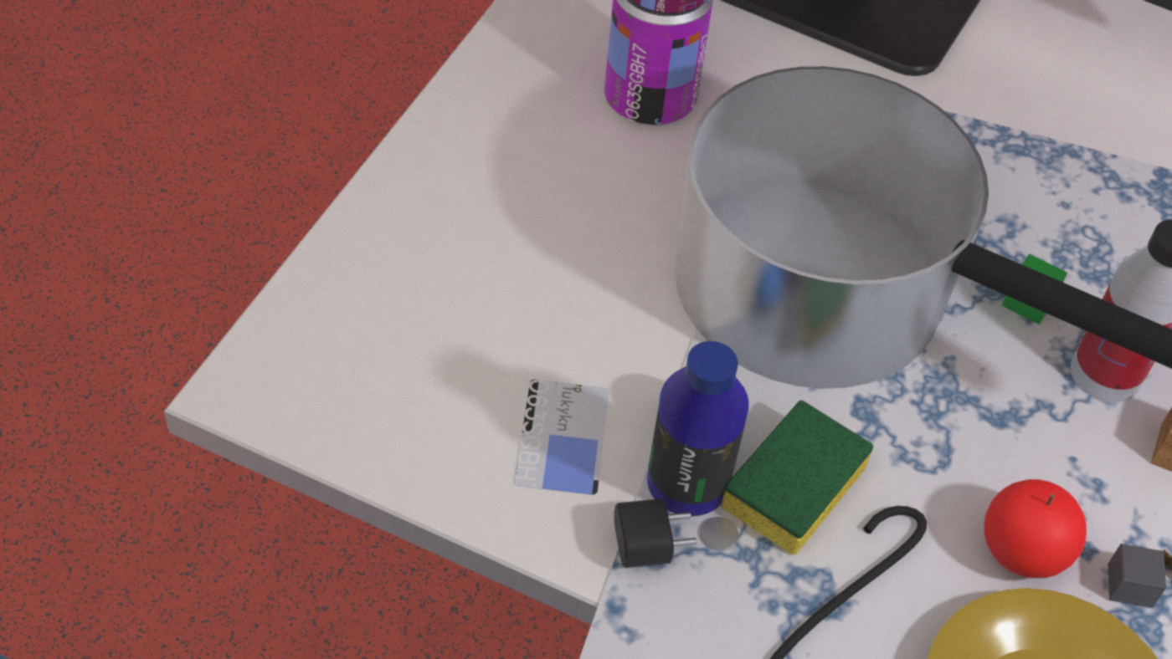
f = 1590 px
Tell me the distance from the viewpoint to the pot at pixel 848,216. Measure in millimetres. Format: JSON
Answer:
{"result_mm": 1183}
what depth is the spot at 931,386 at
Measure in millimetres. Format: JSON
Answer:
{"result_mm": 1094}
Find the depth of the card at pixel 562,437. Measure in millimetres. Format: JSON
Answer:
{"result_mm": 1049}
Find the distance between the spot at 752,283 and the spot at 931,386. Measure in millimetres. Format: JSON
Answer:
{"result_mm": 162}
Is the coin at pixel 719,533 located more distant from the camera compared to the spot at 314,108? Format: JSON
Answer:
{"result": false}
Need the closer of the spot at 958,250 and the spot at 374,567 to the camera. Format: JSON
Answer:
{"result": "spot at 958,250"}
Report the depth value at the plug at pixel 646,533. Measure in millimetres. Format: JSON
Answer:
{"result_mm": 977}
